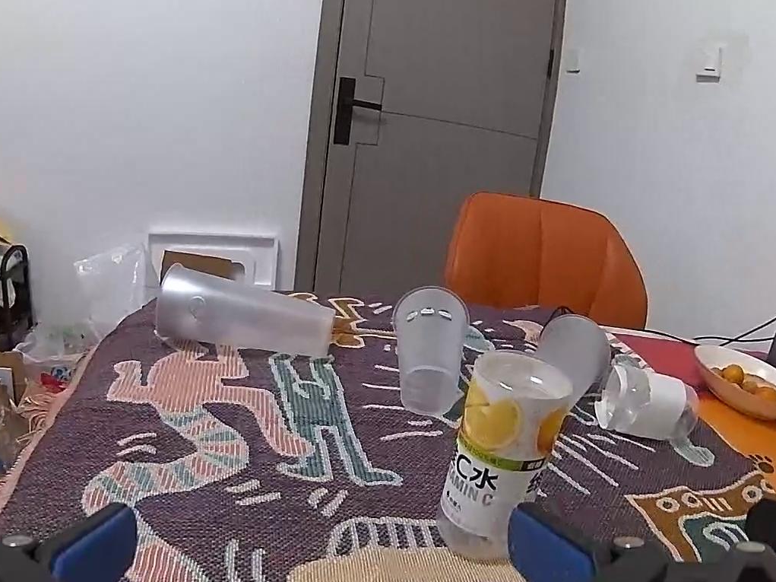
Operator: How long is the lemon-label cup at pixel <518, 398>? I need it in mm. Format: JSON
Robot: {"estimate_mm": 117}
Operator: which one is more distant the lemon-label cup at pixel <518, 398> or the patterned woven cloth at pixel <282, 484>
Format: JSON
Robot: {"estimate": "patterned woven cloth"}
